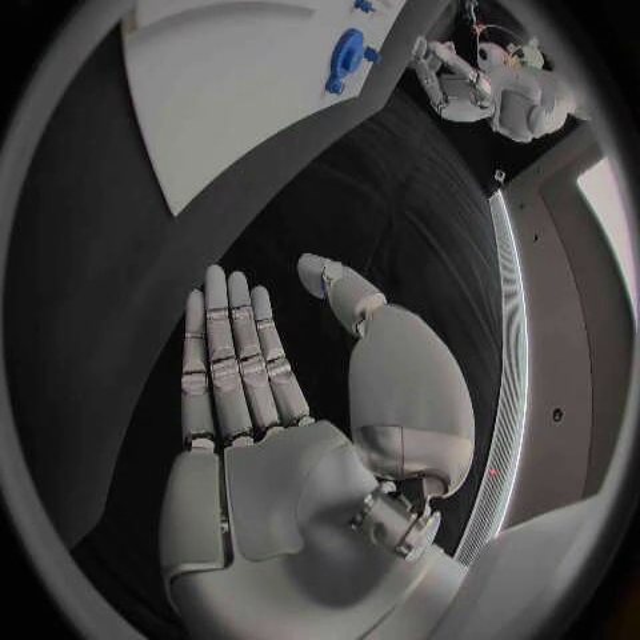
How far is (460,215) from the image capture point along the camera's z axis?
3.281 ft

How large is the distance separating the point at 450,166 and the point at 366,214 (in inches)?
57.95

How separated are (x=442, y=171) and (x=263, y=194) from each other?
1656 millimetres

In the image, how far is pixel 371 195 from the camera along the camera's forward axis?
28.79 inches

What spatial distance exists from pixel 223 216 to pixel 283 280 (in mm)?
344

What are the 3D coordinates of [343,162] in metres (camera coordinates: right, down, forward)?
(0.137, -0.609, 0.731)

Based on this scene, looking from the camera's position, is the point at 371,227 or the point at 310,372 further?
the point at 371,227

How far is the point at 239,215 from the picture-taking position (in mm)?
220

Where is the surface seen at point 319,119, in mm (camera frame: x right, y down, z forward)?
(7, -263, 223)

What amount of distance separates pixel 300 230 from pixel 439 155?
5.483 feet

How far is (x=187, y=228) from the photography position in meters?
0.142

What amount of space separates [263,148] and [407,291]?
675mm

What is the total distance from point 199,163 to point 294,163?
0.673 ft

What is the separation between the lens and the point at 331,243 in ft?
2.029

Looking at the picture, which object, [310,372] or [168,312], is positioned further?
[310,372]

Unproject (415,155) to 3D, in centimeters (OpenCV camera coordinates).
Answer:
(74.3, -97.4, 98.8)

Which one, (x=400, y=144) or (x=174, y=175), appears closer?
(x=174, y=175)

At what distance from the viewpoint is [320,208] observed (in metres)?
0.635

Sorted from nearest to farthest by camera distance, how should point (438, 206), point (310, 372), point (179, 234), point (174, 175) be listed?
1. point (174, 175)
2. point (179, 234)
3. point (310, 372)
4. point (438, 206)

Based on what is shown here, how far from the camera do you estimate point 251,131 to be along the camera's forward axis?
0.421ft

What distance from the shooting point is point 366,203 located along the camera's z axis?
709mm

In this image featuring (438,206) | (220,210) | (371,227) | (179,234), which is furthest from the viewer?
(438,206)

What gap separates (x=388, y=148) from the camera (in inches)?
35.15
